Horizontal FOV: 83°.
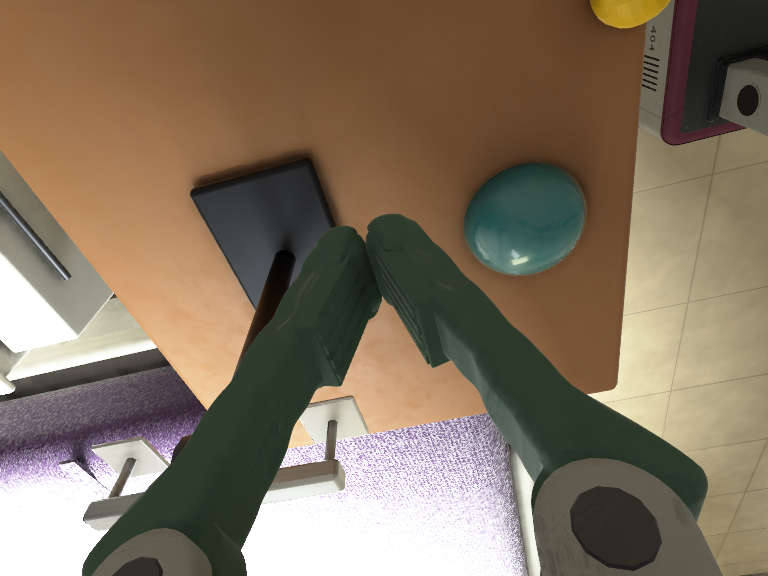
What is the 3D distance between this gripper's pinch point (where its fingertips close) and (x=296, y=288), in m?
0.030

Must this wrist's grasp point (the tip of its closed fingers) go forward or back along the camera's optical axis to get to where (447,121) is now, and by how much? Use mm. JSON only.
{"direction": "forward", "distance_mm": 240}

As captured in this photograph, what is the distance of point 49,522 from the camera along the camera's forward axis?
42.46 inches

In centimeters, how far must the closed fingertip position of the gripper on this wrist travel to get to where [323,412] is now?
14.5

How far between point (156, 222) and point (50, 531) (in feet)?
3.781

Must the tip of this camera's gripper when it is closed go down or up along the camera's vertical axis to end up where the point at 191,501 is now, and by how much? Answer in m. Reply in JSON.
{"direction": "down", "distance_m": 0.045}

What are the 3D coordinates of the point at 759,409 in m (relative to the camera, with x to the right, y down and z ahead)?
(1.620, 0.524, 1.865)

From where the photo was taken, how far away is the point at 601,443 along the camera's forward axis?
61 mm

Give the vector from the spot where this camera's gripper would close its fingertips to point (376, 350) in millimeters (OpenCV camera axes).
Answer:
(-6, 86, 399)

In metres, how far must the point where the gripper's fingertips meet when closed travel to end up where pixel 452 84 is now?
0.280

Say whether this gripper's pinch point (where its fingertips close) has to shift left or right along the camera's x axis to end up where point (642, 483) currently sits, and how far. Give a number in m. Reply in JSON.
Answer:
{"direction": "right", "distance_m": 0.035}

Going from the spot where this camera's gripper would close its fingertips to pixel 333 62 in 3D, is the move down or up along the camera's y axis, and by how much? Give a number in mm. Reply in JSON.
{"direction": "up", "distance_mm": 171}

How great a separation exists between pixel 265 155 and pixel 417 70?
0.151 m

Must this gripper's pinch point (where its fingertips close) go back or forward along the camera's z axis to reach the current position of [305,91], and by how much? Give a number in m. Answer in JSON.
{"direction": "forward", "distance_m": 0.223}

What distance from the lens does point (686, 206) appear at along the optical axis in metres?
1.290

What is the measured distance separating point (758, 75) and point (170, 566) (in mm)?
1071

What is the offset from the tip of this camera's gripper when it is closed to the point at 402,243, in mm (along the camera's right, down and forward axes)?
(8, -3, -21)

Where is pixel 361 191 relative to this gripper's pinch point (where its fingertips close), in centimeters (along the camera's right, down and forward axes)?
(-1.8, -8.3, 27.6)

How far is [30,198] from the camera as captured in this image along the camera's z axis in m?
0.874

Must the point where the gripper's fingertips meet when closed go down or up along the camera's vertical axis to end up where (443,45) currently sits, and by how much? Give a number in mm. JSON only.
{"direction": "up", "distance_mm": 182}
